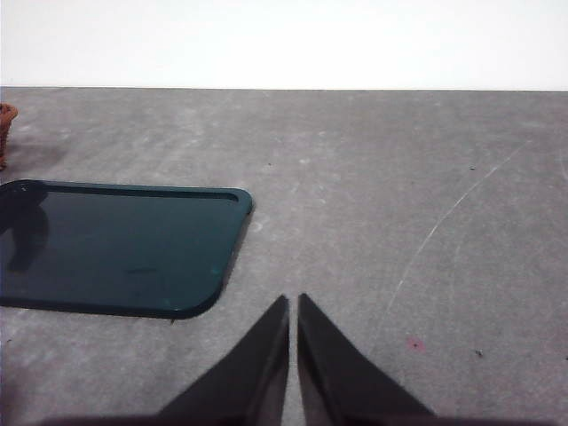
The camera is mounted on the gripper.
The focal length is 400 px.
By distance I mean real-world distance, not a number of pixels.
The distance separating point (x=526, y=187) and point (x=101, y=382) is roughly 40.3 centimetres.
In this image, point (x=268, y=78) is behind point (x=113, y=295) by roughly 39.9 centimetres.
The range from the camera to point (x=141, y=105) is 64.0 centimetres.
The distance from point (x=87, y=55) to point (x=268, y=78) is 31.7 centimetres.
Looking through the camera, point (x=87, y=55) is about 69.6 centimetres away.
Relative to the camera, point (x=526, y=187) sits at a depth of 40.1 centimetres.
Point (x=454, y=413) has a depth from the camera of 21.2 centimetres.
The range from the camera to point (x=101, y=382) is 23.2 centimetres.
